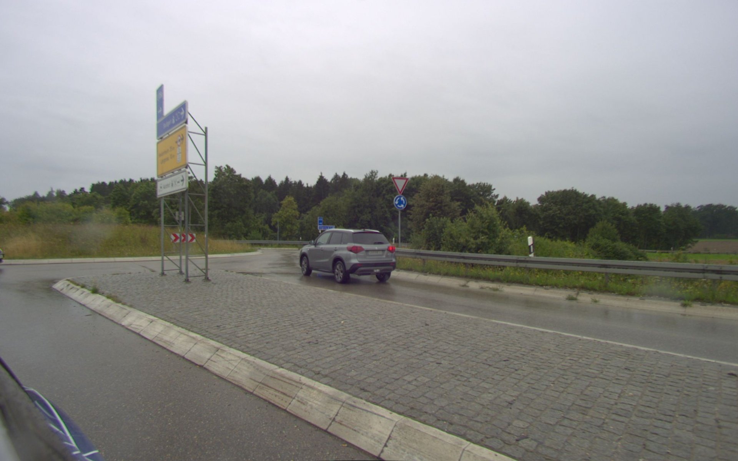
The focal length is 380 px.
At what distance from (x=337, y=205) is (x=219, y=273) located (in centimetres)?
4969

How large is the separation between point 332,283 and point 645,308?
7.33 meters

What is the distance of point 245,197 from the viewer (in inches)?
2302

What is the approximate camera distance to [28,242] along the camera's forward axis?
18041 millimetres

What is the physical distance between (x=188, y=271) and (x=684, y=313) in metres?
12.5

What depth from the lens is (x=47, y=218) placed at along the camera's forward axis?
2389 centimetres

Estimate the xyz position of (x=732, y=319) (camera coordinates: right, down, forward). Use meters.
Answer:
(7.04, 1.67, 7.30)

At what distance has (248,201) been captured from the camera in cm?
5861

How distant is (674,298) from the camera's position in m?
8.17

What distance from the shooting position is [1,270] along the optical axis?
43.3 ft

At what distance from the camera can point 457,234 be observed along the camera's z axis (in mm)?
18550

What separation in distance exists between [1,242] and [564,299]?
24.2 meters

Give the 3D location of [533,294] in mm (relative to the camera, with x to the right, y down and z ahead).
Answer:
(4319, 1610, 9739)

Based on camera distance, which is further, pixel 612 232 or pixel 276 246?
pixel 612 232

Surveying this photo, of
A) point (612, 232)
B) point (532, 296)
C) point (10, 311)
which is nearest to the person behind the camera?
point (10, 311)

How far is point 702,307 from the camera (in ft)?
24.4

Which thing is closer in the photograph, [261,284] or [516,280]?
[261,284]

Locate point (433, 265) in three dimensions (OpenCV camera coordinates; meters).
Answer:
(2.49, 1.24, 13.59)

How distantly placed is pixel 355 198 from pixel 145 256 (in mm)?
43920

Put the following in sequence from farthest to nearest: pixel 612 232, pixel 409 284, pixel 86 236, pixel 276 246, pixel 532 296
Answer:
pixel 612 232
pixel 276 246
pixel 86 236
pixel 409 284
pixel 532 296

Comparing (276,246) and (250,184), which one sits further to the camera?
(250,184)

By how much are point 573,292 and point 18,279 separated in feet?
49.1

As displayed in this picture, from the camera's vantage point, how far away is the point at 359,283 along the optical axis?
11144mm
